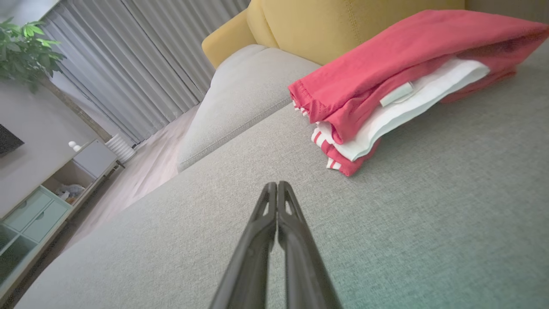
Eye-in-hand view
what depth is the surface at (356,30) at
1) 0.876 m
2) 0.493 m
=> 2
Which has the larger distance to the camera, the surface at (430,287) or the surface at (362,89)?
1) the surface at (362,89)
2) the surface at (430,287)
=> 1
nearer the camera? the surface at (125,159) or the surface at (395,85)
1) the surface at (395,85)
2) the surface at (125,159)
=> 1
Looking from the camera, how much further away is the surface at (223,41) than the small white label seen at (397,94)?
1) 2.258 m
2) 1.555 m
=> 1
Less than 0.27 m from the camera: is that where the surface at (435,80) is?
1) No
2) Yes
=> 2
